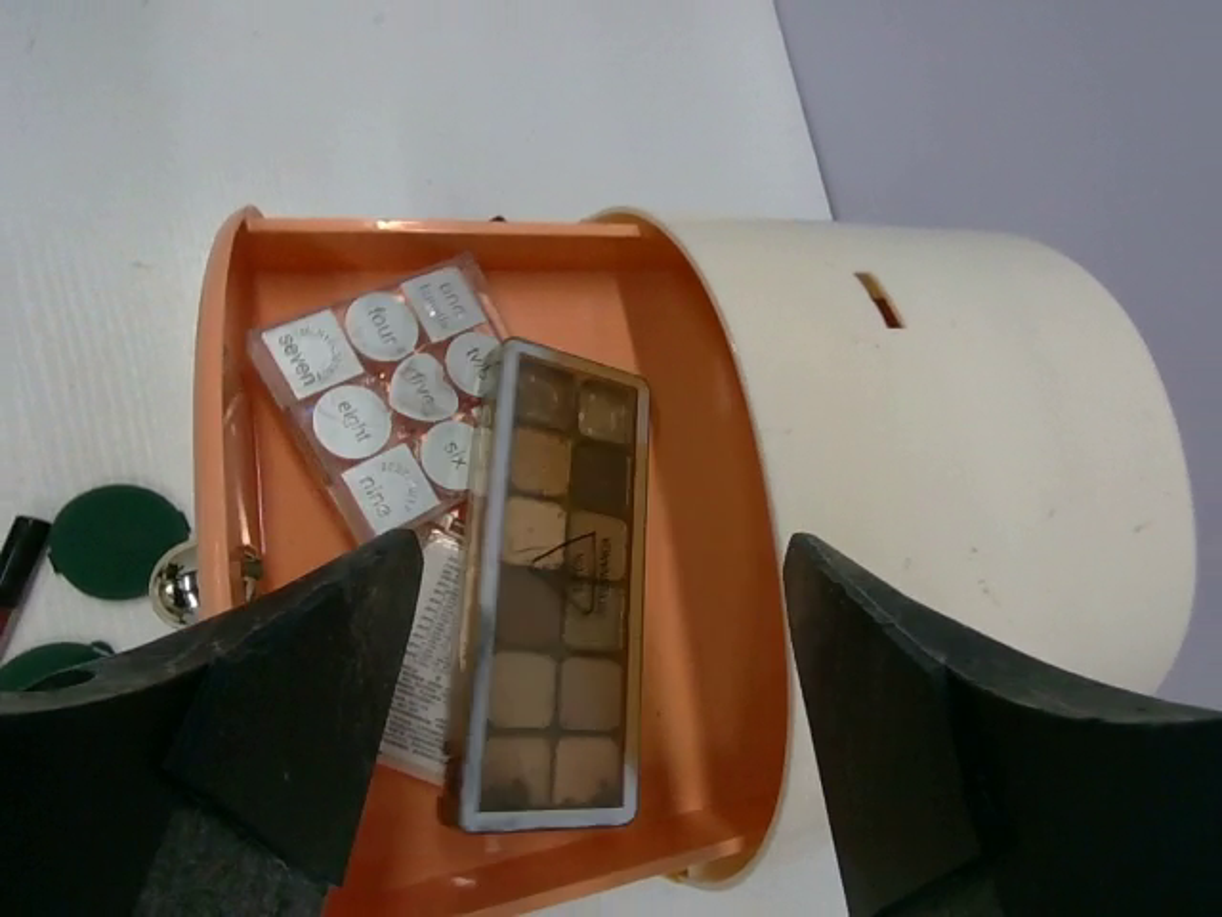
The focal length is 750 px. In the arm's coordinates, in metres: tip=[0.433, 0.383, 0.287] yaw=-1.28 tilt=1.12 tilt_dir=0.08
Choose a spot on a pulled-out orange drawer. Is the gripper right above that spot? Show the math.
Pulled-out orange drawer: pixel (726, 575)
Where the gripper would land: (530, 563)
Offset right in the image: about 0.074 m
Offset up in the image: about 0.000 m
Image right, in the arm's axes = (cos(yaw), sin(yaw)) = (cos(-1.28), sin(-1.28)) = (0.287, -0.958)
Image up, in the arm's axes = (-sin(yaw), cos(yaw)) = (0.958, 0.287)
Move = offset right * image right + offset up * image up = 0.074 * (0.287, -0.958) + 0.000 * (0.958, 0.287) = (0.021, -0.071) m
New position = tip + move = (0.433, 0.383) + (0.021, -0.071) = (0.454, 0.312) m
Length of the move = sqrt(0.021^2 + (-0.071)^2) = 0.074 m
Lined up (within 0.02 m)? 0.074 >= 0.02, so no
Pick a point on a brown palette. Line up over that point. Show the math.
Brown palette: pixel (556, 595)
Where the gripper would land: (530, 563)
Offset right in the image: about 0.007 m
Offset up in the image: about -0.008 m
Image right, in the arm's axes = (cos(yaw), sin(yaw)) = (cos(-1.28), sin(-1.28)) = (0.287, -0.958)
Image up, in the arm's axes = (-sin(yaw), cos(yaw)) = (0.958, 0.287)
Move = offset right * image right + offset up * image up = 0.007 * (0.287, -0.958) + (-0.008) * (0.958, 0.287) = (-0.006, -0.009) m
New position = tip + move = (0.433, 0.383) + (-0.006, -0.009) = (0.427, 0.374) m
Length of the move = sqrt((-0.006)^2 + (-0.009)^2) = 0.011 m
Lined up before moving (within 0.02 m)? 0.011 < 0.02, so yes
